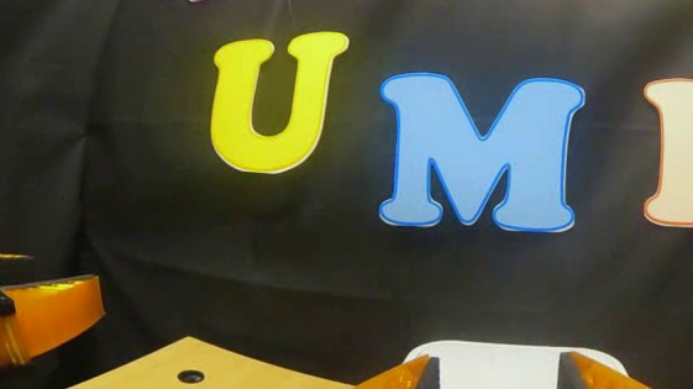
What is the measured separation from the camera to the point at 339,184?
682mm

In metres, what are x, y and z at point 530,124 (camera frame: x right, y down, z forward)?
(0.279, -0.127, 0.554)

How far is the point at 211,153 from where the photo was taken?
2.522 ft

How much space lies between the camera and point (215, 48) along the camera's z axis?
75.4 centimetres

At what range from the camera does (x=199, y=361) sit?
0.694 metres

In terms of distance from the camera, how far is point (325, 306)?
0.712 metres

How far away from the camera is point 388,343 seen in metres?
0.674

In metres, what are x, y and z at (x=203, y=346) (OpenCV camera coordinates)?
(-0.340, 0.349, 0.756)

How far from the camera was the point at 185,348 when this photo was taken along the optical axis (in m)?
0.733

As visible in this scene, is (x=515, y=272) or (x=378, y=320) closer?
(x=515, y=272)

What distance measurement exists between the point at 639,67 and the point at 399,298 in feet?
1.983

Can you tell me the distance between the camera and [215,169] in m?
0.768

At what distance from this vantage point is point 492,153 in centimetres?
58.0

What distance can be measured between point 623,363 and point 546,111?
527 mm

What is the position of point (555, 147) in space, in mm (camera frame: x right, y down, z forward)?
(316, -84, 542)

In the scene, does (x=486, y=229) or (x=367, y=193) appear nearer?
(x=486, y=229)

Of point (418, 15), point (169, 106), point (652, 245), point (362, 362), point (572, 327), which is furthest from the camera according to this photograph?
point (169, 106)

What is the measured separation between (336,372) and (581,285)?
503mm

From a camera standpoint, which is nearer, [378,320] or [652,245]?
[652,245]

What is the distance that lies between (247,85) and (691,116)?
794mm

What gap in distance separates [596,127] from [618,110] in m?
0.052

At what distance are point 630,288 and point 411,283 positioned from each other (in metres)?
0.372

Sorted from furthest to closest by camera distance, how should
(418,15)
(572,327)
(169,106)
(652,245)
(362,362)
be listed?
1. (169,106)
2. (362,362)
3. (418,15)
4. (572,327)
5. (652,245)
